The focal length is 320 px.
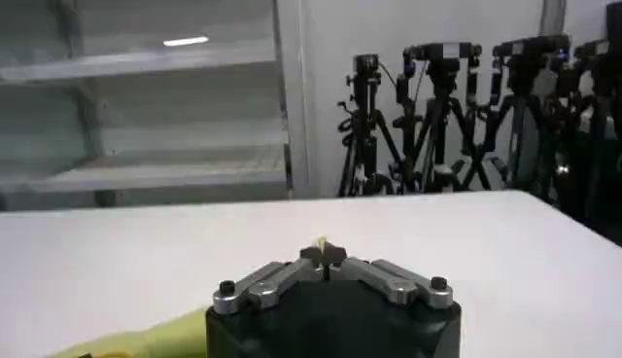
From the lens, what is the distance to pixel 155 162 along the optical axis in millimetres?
1226

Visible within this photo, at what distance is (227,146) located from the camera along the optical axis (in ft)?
4.58

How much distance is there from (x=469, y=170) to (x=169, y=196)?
1.27 meters

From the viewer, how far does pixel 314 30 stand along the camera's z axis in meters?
1.42

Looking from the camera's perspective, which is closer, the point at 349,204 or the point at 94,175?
the point at 349,204

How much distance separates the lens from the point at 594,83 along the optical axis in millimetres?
1066

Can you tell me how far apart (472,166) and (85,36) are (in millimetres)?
1665

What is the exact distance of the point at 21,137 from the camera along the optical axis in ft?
3.89

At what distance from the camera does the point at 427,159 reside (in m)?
1.11

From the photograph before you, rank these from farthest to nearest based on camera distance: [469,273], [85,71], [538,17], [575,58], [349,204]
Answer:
[538,17] → [575,58] → [85,71] → [349,204] → [469,273]

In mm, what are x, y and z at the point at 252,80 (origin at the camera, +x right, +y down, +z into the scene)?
(-257, -428, 1315)

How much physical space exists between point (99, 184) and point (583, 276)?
49.07 inches

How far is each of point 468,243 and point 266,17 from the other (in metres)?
1.22

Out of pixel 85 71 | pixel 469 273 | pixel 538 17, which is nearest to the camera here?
pixel 469 273

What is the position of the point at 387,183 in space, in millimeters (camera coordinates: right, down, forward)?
(240, -6, 1069)

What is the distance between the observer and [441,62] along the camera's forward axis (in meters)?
1.04

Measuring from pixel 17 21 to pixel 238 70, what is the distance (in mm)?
802

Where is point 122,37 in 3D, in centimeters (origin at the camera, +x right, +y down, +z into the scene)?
(-80.1, -61.5, 132.8)

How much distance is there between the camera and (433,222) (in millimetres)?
477

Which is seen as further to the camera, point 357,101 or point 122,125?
point 122,125

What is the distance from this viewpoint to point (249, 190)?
140.1 cm

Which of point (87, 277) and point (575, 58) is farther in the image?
point (575, 58)

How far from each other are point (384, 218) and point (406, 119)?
25.34 inches
